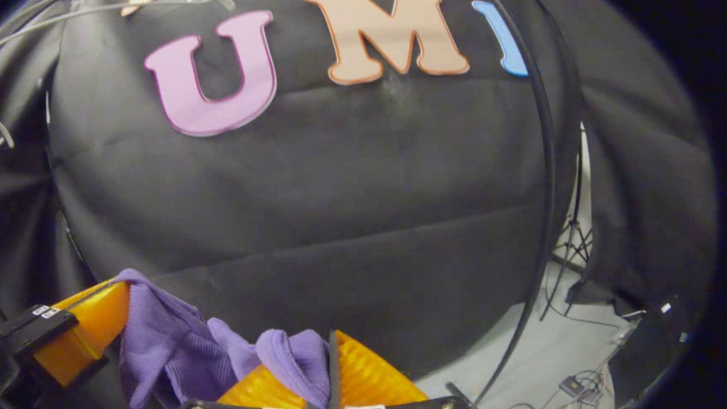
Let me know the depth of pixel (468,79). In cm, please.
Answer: 54.2 cm.
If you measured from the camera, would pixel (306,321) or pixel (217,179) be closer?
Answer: Pixel (217,179).
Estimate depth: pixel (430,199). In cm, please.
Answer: 58.0 cm.
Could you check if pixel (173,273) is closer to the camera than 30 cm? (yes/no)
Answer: No.
